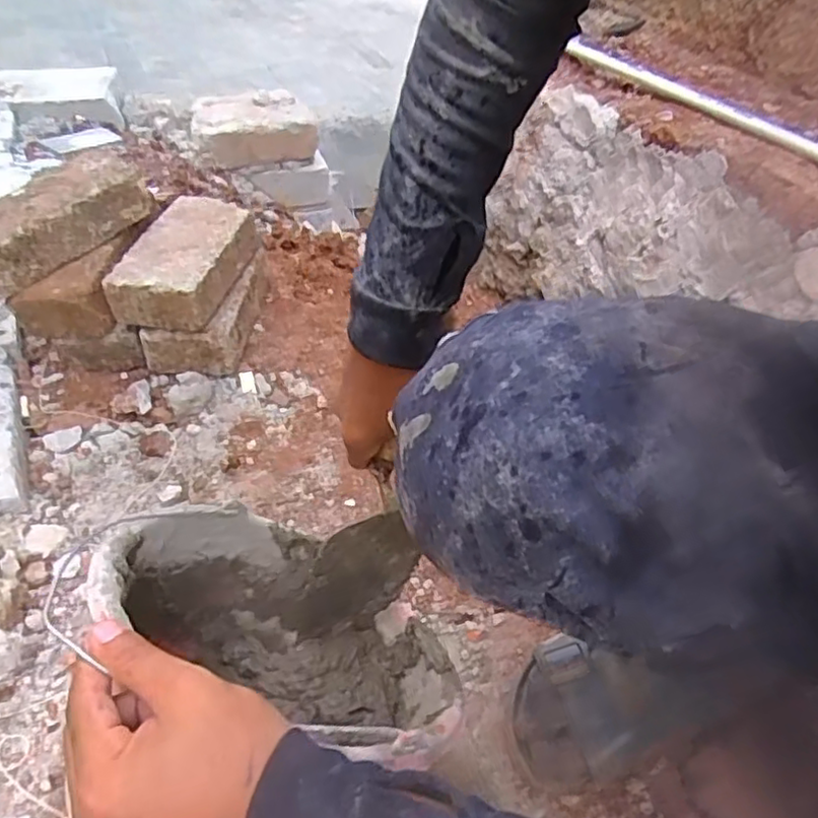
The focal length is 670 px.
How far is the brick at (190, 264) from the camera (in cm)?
78.6
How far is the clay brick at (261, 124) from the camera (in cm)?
162.2
